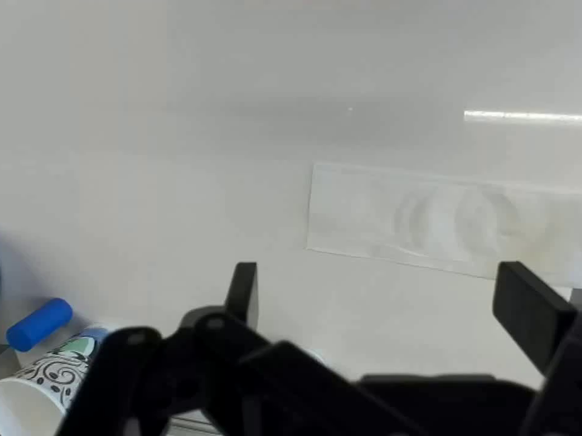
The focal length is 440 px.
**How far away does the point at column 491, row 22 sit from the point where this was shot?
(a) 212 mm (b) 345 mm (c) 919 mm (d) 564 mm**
(b) 345 mm

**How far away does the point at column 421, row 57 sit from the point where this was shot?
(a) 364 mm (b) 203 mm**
(a) 364 mm

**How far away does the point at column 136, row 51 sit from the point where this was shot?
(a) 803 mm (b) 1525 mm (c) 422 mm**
(c) 422 mm

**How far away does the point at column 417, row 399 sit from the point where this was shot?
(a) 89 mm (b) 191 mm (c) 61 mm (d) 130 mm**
(a) 89 mm

